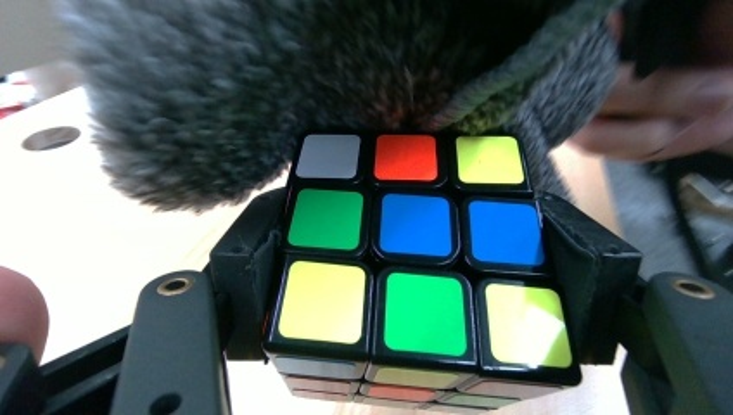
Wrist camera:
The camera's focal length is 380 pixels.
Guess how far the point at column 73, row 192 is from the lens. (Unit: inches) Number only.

11.9

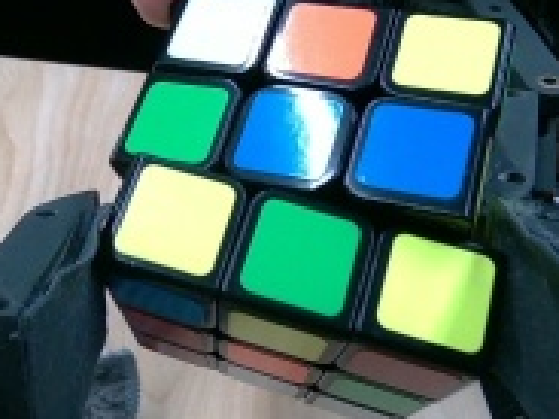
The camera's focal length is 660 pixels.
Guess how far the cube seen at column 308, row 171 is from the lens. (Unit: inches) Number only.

4.3

